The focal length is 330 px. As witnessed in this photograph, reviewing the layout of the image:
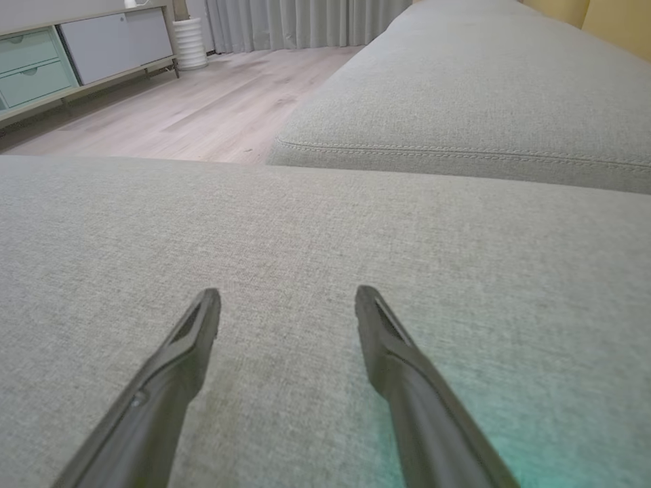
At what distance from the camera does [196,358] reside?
3.01 inches

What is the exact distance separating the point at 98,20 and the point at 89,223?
8.230ft

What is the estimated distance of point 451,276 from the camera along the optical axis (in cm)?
13.7

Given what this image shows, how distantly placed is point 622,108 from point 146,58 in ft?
9.091

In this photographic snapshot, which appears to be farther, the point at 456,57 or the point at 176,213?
the point at 456,57

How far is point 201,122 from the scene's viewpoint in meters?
1.651

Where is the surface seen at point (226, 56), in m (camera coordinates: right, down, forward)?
(-1.001, -1.887, 3.382)

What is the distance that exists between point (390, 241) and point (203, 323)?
9.8cm

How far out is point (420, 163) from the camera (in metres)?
0.378

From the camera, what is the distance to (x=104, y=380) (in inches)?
3.81

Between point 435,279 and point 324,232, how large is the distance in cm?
5.6

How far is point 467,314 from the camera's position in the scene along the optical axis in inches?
4.76

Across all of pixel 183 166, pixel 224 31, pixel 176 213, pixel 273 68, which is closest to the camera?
pixel 176 213

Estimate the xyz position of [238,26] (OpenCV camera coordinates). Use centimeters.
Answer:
(-87.7, -218.9, 339.9)

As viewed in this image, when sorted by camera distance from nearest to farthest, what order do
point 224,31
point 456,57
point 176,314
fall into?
1. point 176,314
2. point 456,57
3. point 224,31

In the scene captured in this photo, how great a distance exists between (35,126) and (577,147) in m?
2.564

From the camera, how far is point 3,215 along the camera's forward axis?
0.647 ft

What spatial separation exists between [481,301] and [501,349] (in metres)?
0.021

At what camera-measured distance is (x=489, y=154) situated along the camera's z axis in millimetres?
361

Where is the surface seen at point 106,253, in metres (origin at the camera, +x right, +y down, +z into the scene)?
(-0.109, 0.004, 0.155)

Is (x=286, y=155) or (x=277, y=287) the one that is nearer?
(x=277, y=287)

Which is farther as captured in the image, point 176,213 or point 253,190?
point 253,190

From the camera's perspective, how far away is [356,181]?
226 mm
